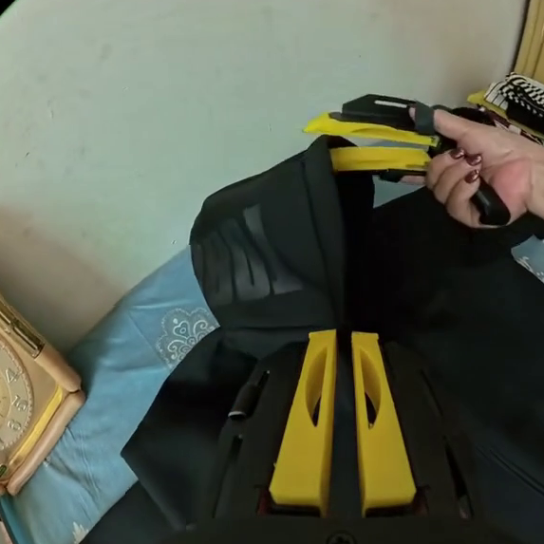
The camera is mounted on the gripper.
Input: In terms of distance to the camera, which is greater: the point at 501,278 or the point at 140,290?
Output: The point at 140,290
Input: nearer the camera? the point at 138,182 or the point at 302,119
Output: The point at 138,182
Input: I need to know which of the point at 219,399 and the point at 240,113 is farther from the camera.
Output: The point at 240,113
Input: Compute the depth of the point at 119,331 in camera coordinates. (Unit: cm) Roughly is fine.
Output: 48 centimetres
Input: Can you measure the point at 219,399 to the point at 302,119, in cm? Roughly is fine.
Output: 58 centimetres
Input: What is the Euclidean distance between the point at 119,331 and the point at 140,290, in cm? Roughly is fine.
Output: 9 centimetres
